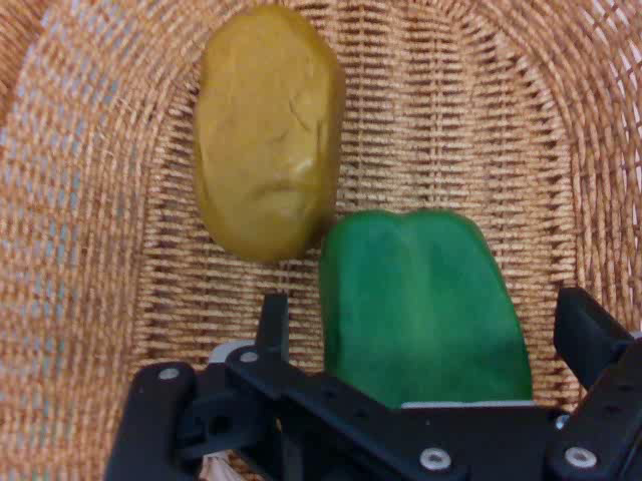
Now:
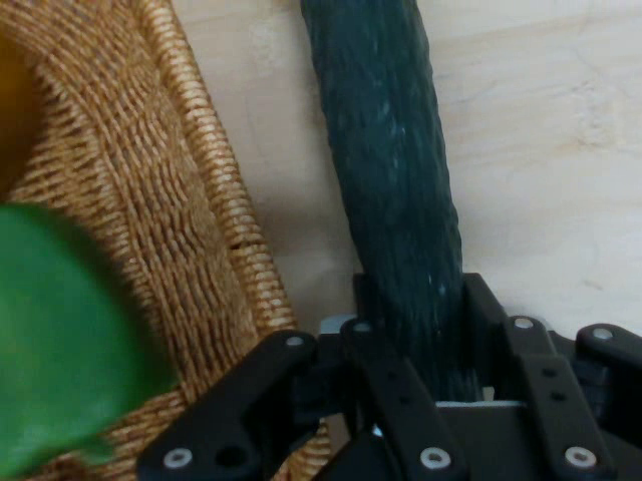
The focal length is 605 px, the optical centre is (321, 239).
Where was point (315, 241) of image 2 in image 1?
out of view
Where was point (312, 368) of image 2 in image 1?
moved
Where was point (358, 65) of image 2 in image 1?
out of view
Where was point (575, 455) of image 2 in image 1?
on the gripper
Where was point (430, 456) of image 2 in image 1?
on the gripper
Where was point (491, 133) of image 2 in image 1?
out of view
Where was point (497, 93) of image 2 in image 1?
out of view
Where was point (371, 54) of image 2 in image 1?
out of view
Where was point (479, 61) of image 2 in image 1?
out of view
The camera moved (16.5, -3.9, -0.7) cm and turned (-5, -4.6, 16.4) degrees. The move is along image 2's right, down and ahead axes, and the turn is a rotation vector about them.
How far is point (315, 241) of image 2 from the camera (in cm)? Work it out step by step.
In image 1: out of view, so can't triangulate
Estimated depth ≈ 21.8 cm
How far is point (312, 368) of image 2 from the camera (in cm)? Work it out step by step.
In image 1: it moved, so can't triangulate
Estimated depth ≈ 14.3 cm
